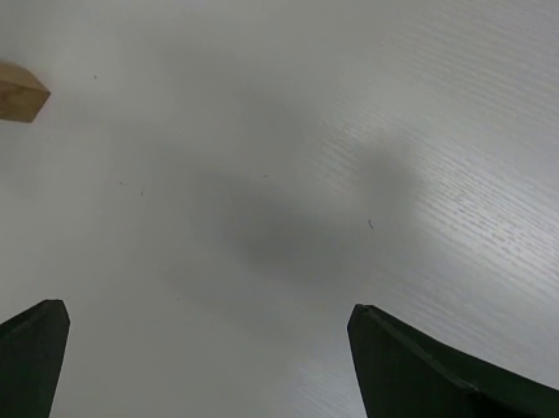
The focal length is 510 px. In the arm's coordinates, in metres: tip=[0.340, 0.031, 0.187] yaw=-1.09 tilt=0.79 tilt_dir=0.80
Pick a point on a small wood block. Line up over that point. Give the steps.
Small wood block: pixel (17, 98)
Where the gripper would land: (300, 242)
Offset right in the image ~ -0.195 m
Offset up in the image ~ 0.100 m
Image right, in the arm's axes = (cos(yaw), sin(yaw)) = (cos(-1.09), sin(-1.09)) = (0.462, -0.887)
Image up, in the arm's axes = (-sin(yaw), cos(yaw)) = (0.887, 0.462)
Move = offset right * image right + offset up * image up = -0.195 * (0.462, -0.887) + 0.100 * (0.887, 0.462) = (-0.001, 0.219) m
Goal = tip + move = (0.340, 0.031) + (-0.001, 0.219) = (0.339, 0.250) m
Distance to move = sqrt((-0.001)**2 + 0.219**2) = 0.219 m
Already lined up (within 0.02 m)? 0.219 >= 0.02, so no
